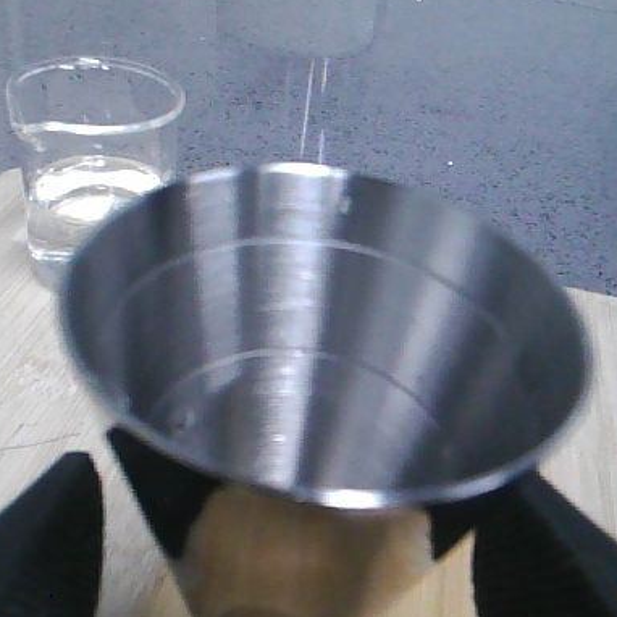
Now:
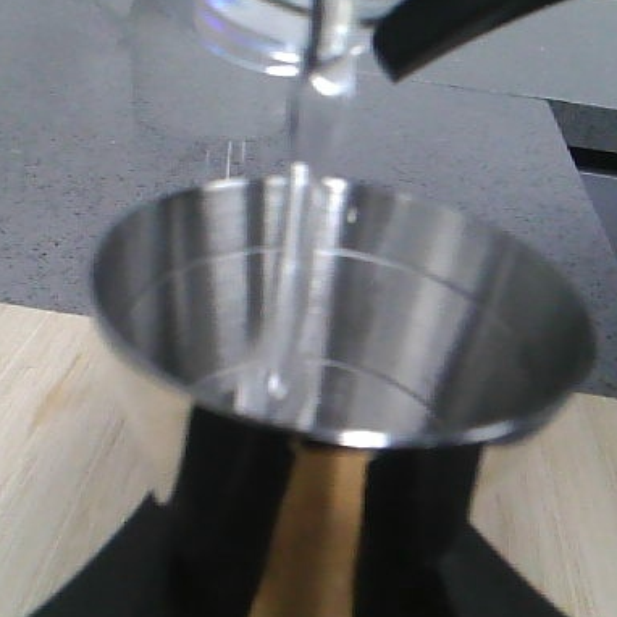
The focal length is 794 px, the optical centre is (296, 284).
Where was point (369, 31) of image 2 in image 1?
moved
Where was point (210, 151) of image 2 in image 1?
[301, 52]
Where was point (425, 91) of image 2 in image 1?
[528, 4]
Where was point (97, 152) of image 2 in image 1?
[186, 48]
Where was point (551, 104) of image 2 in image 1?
out of view
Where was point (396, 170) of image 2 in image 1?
[495, 82]
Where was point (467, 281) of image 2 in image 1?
moved
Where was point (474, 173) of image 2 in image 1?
[578, 90]
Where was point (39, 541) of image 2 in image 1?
hidden
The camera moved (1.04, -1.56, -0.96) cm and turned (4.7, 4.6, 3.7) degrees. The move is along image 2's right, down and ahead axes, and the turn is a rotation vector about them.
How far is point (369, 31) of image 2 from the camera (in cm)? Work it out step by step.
Same point in image 1: it moved, so can't triangulate
Estimated depth ≈ 11.3 cm
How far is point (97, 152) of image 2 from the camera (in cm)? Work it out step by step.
Same point in image 1: (186, 48)
Lens distortion: small
With the camera's turn undone = (186, 48) rotated by (-4.7, -4.6, -3.7) degrees = (110, 124)
Shift in y = 124 - 152 = -28 px
Pixels from centre = 124 - 284 = -160 px
Depth = (focal length * move down - pixels from centre * move ahead) / shift = (794 * (-1.56) - (-160) * (-0.96)) / (-28) = (-1238.64 - 153.6) / (-28) = -1392.24 / (-28) = 49.7 cm
